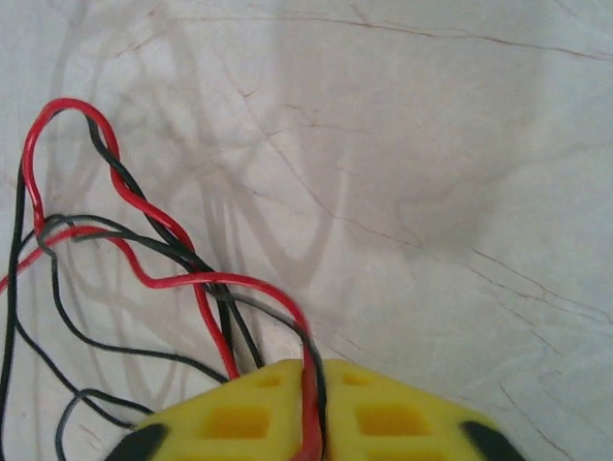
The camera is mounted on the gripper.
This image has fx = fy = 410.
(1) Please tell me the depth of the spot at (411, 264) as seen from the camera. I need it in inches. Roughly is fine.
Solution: about 4 inches
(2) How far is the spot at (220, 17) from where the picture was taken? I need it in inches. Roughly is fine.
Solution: about 5 inches
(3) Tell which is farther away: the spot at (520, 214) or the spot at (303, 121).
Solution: the spot at (303, 121)
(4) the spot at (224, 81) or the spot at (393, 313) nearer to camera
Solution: the spot at (393, 313)
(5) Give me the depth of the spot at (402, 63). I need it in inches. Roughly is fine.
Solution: about 4 inches
